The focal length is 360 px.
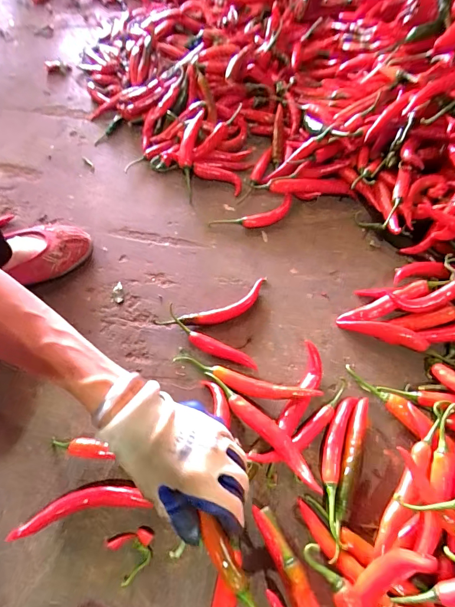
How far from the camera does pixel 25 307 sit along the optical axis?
0.311 meters

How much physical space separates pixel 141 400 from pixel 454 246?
45.7 cm

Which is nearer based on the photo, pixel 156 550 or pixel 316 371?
pixel 156 550

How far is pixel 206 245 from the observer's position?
559 mm

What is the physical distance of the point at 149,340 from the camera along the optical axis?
47.1cm

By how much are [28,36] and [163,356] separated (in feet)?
3.388

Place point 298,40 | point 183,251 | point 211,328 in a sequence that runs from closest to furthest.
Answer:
1. point 211,328
2. point 183,251
3. point 298,40

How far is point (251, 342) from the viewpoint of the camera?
1.532 ft

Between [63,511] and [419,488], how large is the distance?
1.142 ft

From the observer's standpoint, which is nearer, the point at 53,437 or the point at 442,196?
the point at 53,437

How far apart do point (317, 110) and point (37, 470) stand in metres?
0.659

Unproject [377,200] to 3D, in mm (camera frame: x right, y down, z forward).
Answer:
(227, -155, 538)

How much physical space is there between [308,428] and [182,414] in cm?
16.2

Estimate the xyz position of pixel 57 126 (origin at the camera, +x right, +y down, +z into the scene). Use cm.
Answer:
(-34.8, -36.2, 73.5)

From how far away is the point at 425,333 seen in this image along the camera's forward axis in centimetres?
44.7

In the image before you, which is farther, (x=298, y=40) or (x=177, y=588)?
(x=298, y=40)

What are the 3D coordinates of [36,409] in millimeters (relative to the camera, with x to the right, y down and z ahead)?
(-228, 126, 431)

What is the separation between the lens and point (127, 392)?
30.3 centimetres

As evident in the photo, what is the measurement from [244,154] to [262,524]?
0.559 meters

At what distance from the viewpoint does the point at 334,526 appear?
0.352 meters

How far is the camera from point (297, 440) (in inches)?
15.37

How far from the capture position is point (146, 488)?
28.9cm

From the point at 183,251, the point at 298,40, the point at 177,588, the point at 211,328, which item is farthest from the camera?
the point at 298,40
